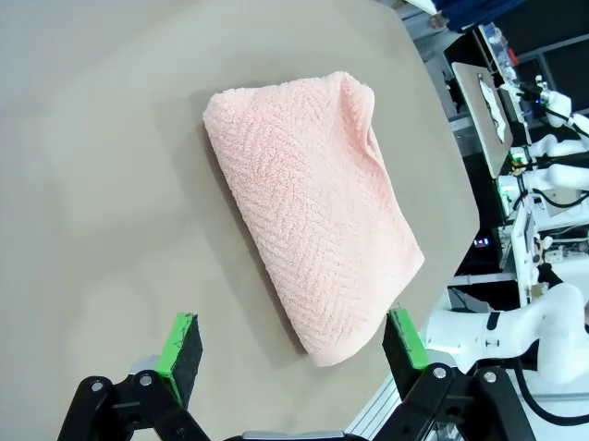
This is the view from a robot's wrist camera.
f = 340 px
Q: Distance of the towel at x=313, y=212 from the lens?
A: About 0.293 m
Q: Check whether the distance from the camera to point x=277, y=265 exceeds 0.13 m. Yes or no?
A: Yes
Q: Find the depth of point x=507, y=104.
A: About 2.971 m
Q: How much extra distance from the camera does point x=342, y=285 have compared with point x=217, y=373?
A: About 0.039 m
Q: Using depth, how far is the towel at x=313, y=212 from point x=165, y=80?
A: About 0.182 m
